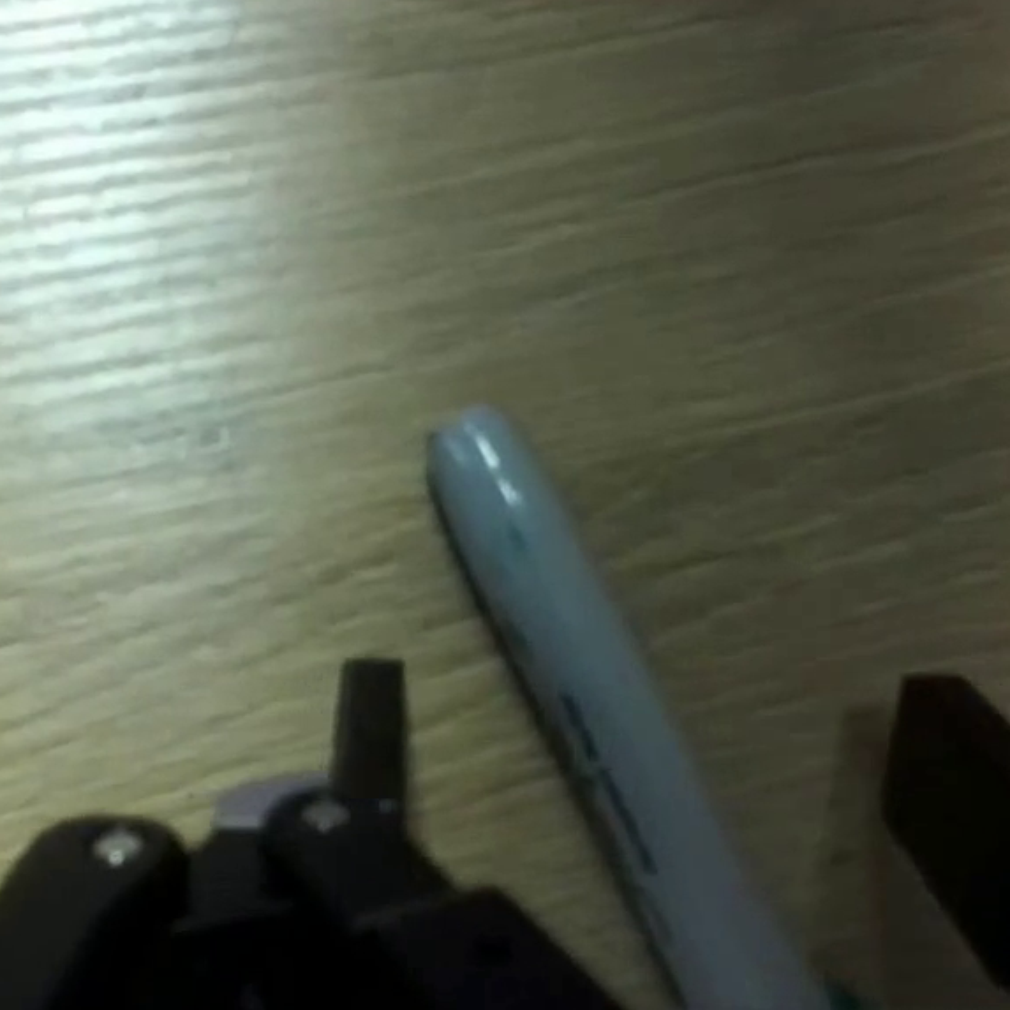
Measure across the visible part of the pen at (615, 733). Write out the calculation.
True size ~ 1.5 cm
Endpoints: (563, 762), (666, 706)
Apparent size = sqrt((666 - 563)**2 + (762 - 706)**2) = 117 px
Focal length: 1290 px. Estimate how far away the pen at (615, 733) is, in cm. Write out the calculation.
Distance = focal length * true size / apparent size = 1290 * 1.5 / 117 = 16.5 cm
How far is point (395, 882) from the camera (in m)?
0.11
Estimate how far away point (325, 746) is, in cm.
18.0
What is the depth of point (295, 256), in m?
0.18
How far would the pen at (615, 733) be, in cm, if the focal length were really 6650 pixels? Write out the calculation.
Distance = focal length * true size / apparent size = 6650 * 1.5 / 117 = 85.3 cm
